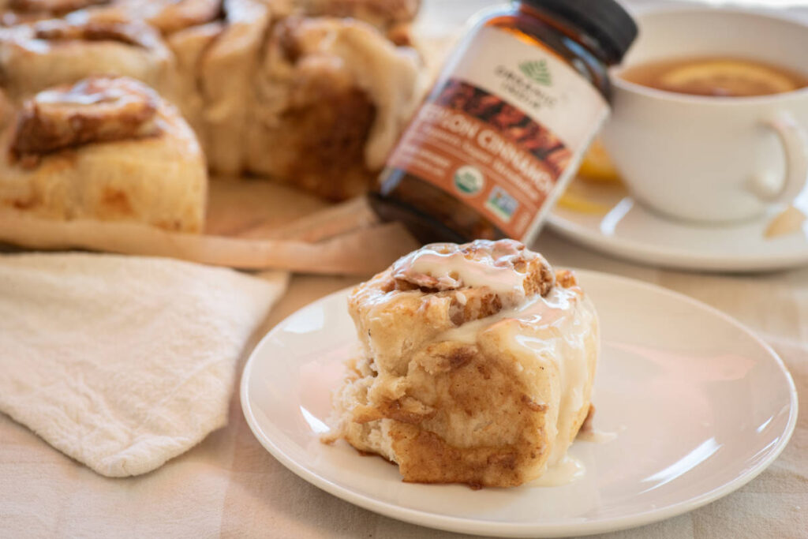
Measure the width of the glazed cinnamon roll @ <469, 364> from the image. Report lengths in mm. 74mm.
